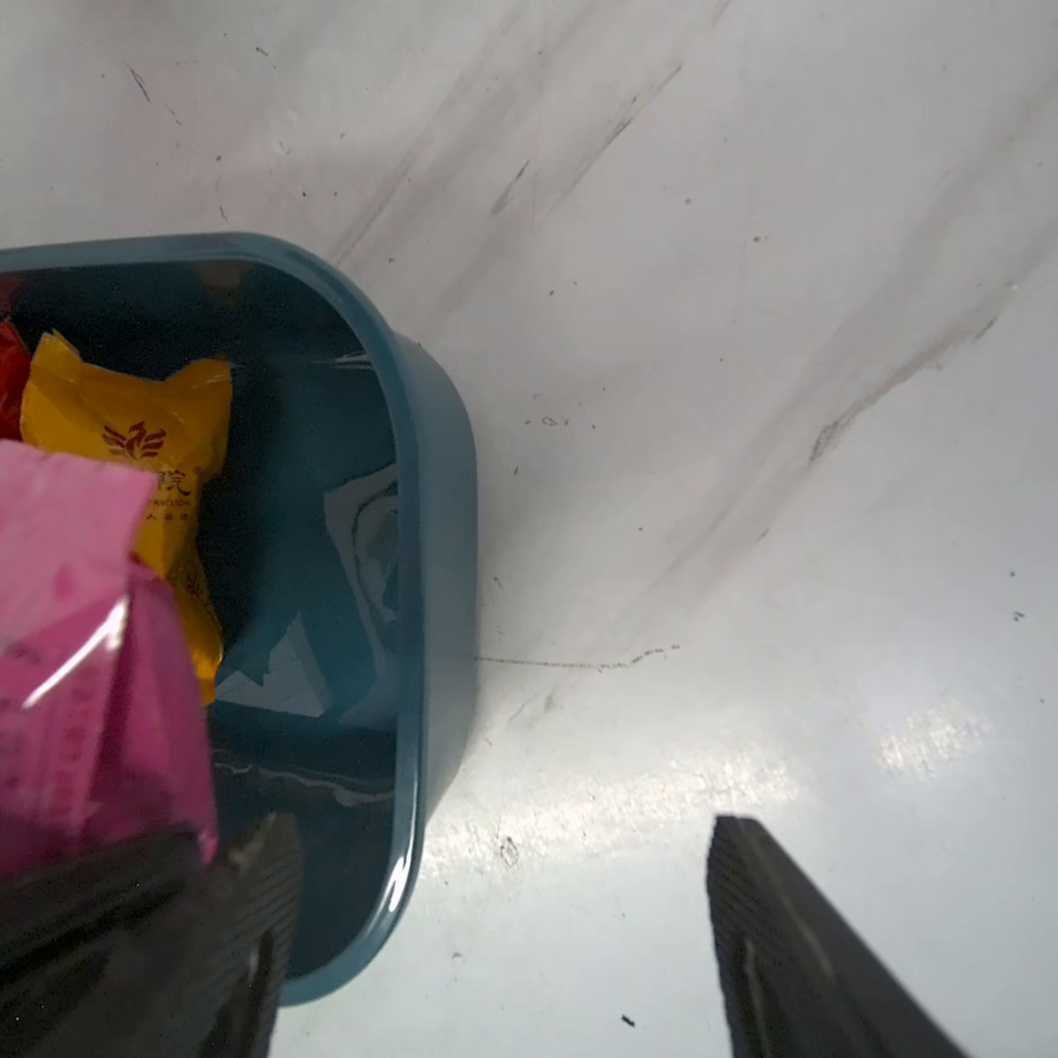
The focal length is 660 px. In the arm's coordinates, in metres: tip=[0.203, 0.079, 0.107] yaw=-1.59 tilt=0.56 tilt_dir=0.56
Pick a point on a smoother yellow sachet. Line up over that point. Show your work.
Smoother yellow sachet: pixel (146, 424)
Spot straight below the gripper: (621, 675)
Error right in the picture: about -0.128 m
Error up in the picture: about 0.065 m
Picture right, in the arm's axes = (cos(yaw), sin(yaw)) = (cos(-1.59), sin(-1.59)) = (-0.019, -1.000)
Picture up, in the arm's axes = (-sin(yaw), cos(yaw)) = (1.000, -0.019)
Move = error right * picture right + error up * picture up = -0.128 * (-0.019, -1.000) + 0.065 * (1.000, -0.019) = (0.067, 0.127) m
Goal = tip + move = (0.203, 0.079) + (0.067, 0.127) = (0.270, 0.206) m
Distance to move = sqrt(0.067^2 + 0.127^2) = 0.144 m
Lined up to begin with (within 0.02 m)? 0.144 >= 0.02, so no
